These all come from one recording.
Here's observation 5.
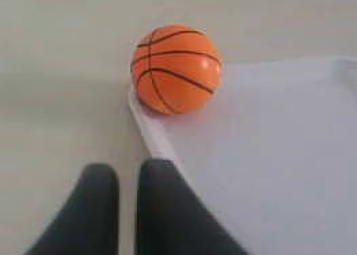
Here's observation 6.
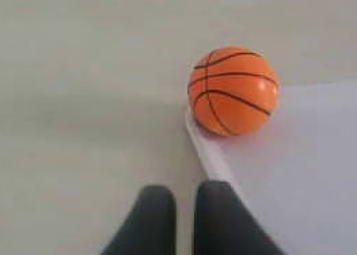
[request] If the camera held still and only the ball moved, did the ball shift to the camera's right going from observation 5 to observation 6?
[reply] yes
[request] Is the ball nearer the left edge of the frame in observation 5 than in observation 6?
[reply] yes
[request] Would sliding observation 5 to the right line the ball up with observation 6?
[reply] yes
